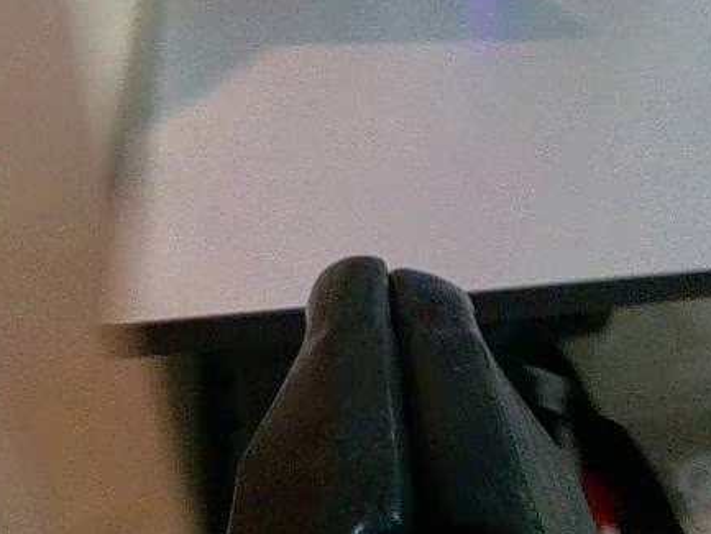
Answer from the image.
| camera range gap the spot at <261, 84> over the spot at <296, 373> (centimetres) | 28.5 |
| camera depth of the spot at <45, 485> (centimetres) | 39.1 |
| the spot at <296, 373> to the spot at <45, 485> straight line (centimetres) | 38.1 |
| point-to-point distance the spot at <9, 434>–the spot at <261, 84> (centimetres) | 23.6 |
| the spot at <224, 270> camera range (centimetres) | 23.3 |
